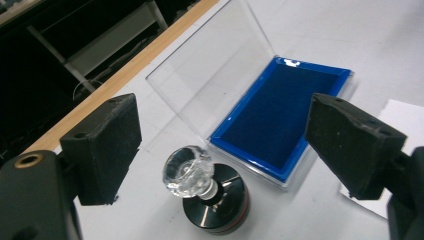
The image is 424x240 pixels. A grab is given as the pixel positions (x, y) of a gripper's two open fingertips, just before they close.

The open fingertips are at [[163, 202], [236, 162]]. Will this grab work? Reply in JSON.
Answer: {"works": true}

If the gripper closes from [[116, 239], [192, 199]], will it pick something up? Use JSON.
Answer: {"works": false, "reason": "finger_hits_object"}

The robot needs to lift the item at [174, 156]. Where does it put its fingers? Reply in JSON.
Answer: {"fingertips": [[171, 214], [228, 157]]}

